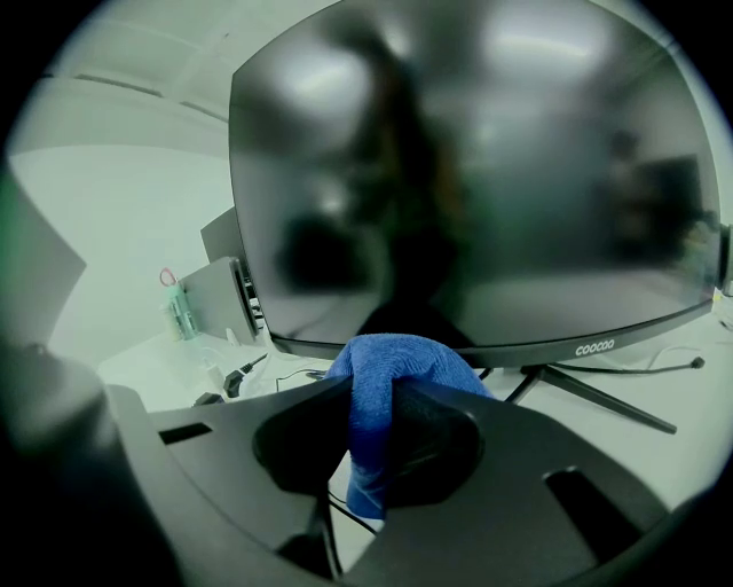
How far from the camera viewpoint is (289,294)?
141 millimetres

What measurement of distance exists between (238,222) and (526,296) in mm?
254

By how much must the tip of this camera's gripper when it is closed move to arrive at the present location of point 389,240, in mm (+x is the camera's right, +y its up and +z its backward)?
(19, 90, -7)

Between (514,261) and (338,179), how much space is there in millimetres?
128

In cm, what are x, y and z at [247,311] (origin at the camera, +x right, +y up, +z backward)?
(-33.9, -4.6, -41.4)

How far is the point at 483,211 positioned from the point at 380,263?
67 millimetres

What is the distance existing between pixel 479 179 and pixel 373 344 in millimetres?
108

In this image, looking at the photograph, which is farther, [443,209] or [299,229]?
[299,229]

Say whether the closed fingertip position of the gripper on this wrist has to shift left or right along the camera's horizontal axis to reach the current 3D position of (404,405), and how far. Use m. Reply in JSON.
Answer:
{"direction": "right", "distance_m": 0.023}

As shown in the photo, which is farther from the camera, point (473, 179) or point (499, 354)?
point (499, 354)

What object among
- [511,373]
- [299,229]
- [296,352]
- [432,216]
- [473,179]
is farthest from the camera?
[511,373]

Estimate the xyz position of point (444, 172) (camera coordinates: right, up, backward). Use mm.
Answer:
(39, 65, -78)

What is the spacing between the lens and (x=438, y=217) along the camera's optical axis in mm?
91

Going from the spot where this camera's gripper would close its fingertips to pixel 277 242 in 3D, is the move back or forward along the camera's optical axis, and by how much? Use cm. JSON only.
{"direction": "forward", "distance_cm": 2.2}

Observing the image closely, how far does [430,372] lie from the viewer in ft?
0.286

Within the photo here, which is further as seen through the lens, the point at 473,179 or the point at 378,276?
the point at 378,276

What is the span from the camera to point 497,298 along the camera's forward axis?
10.2cm

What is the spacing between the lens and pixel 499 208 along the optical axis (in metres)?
0.074

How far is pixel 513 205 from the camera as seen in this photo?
0.232 ft

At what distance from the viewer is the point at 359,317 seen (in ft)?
0.401

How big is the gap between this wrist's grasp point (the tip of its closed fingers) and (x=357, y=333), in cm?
3.2

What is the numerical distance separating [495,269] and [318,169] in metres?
0.129

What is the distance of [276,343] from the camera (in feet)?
0.551

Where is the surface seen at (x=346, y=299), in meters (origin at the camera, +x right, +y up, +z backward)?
(-0.018, -0.004, -0.122)

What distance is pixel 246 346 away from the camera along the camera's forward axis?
431mm

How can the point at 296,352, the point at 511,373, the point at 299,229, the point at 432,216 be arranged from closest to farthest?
1. the point at 432,216
2. the point at 299,229
3. the point at 296,352
4. the point at 511,373

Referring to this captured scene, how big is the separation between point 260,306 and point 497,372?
31.0cm
